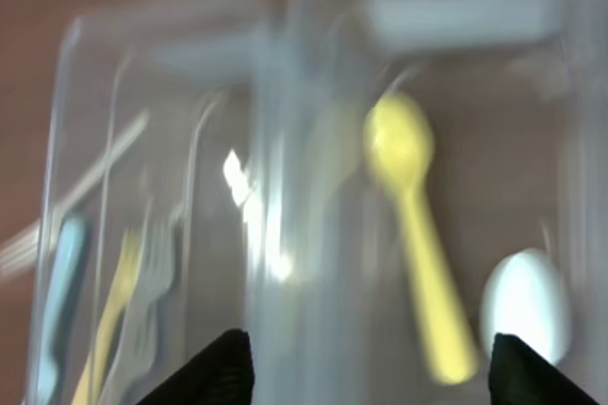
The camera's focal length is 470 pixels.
What's the distance between the gripper's fingertips and the white fork located at (15, 257) (centimetres)? Answer in JSON. Answer: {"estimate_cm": 41.2}
From fingertips to the white spoon located at (524, 308), what's the distance (centimetres)? Answer in JSON. Answer: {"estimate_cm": 16.3}
